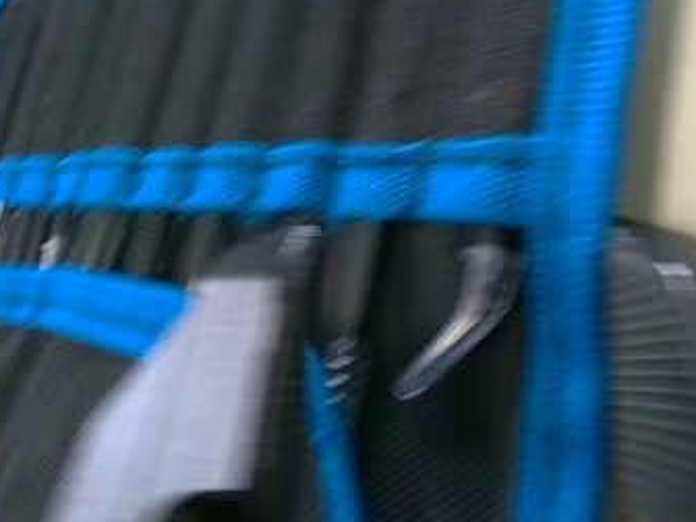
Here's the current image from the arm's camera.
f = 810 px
**Question:** If I'm looking through this camera, how far away is the blue edging near x=570, y=210? Report lengths in millimetres.
**Answer:** 91 millimetres.

**Question:** How far into the scene is the spot at pixel x=69, y=71, counting from the camera? Report lengths in millimetres.
**Answer:** 189 millimetres.

**Question:** Give me the direct distance from the blue edging near x=570, y=210 to the spot at pixel x=42, y=353. Report lengths in millimetres.
**Answer:** 122 millimetres.

**Question:** Compute the depth of the spot at pixel x=446, y=473 in camera coordinates. Report lengths in millimetres.
**Answer:** 95 millimetres.

